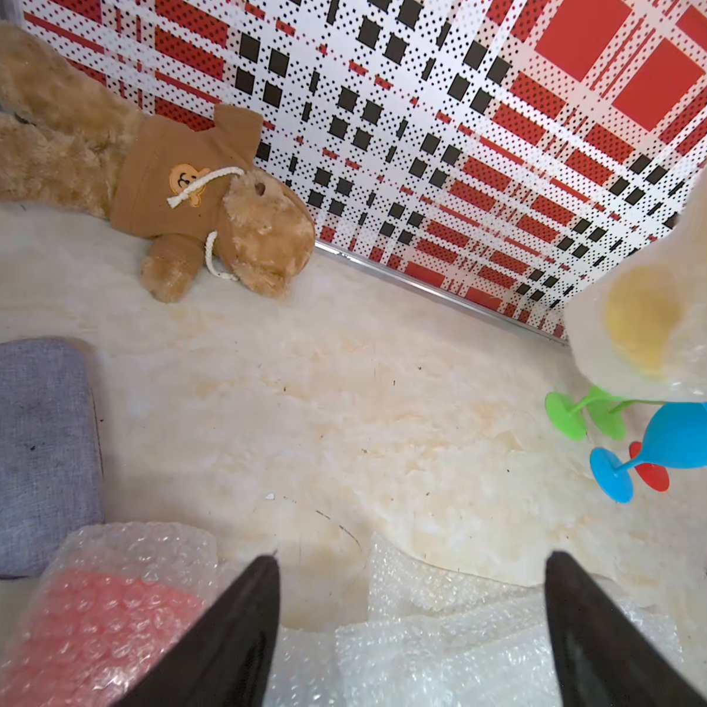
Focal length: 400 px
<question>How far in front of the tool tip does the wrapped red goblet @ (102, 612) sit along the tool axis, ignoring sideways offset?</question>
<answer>5.5 cm</answer>
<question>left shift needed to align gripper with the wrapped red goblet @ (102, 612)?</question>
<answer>yes</answer>
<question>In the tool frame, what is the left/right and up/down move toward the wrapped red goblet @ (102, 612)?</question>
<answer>14.9 cm to the left and 10.5 cm down</answer>
